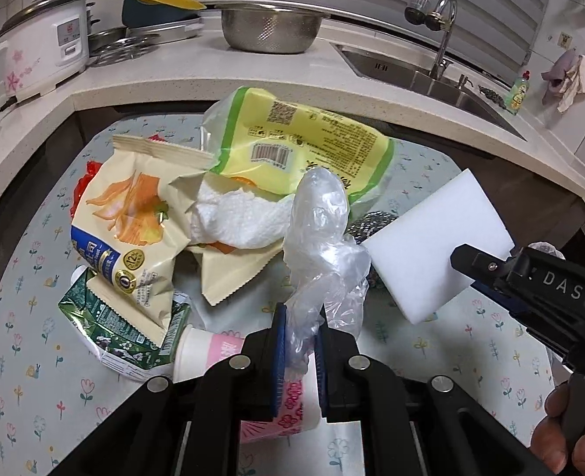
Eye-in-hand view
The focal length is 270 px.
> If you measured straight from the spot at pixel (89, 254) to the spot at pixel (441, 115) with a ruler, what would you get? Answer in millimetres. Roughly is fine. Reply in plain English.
Measured in 3D, the distance from the spot at pixel (89, 254) to the spot at pixel (441, 115) is 564 mm.
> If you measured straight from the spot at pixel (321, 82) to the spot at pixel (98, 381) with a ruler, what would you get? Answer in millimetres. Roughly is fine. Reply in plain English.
Measured in 3D, the distance from the spot at pixel (321, 82) to the spot at pixel (98, 381) is 499 mm.
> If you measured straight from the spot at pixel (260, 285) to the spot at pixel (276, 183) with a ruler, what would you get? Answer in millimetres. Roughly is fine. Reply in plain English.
Measured in 3D, the distance from the spot at pixel (260, 285) to the spot at pixel (276, 183) is 88 mm.
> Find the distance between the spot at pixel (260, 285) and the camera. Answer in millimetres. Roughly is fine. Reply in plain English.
The range from the camera to the spot at pixel (260, 285) is 231 mm.
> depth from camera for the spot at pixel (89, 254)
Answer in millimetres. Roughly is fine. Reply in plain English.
From where the picture was taken, the spot at pixel (89, 254) is about 142 mm away.
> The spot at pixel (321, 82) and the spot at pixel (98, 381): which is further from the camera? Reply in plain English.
Of the pair the spot at pixel (321, 82) and the spot at pixel (98, 381), the one farther out is the spot at pixel (321, 82).
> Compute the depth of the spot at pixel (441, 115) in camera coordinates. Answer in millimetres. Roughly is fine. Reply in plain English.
From the lens, the spot at pixel (441, 115) is about 426 mm away.
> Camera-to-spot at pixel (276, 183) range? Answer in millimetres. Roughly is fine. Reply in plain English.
The scene depth at the spot at pixel (276, 183) is 218 mm.
